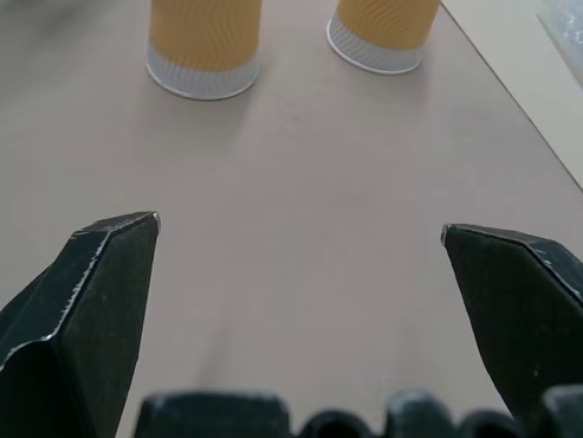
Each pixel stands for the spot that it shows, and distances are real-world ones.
Give me the direct distance from point column 39, row 113 to point column 436, row 159. A rough figure will do.
228 mm.

Estimate the distance between the camera and point column 371, row 387. A rough figure will do.
189 mm.

Camera distance of point column 436, row 159? A rough figure will do.
286 mm.

Estimate the camera's range to point column 315, row 186. A rough figure will do.
253 mm.

At what distance from the camera does point column 39, row 113 appear? A rough figure will do.
240 mm.

Estimate the distance that separates point column 315, row 186 and point column 562, row 15. A rough figure will do.
313 mm.

How much distance separates the camera from point column 237, row 161? A rough figure will do.
252 mm.

Compute the depth of point column 240, row 277 in camera coordinates. A rough figure will do.
210 mm.

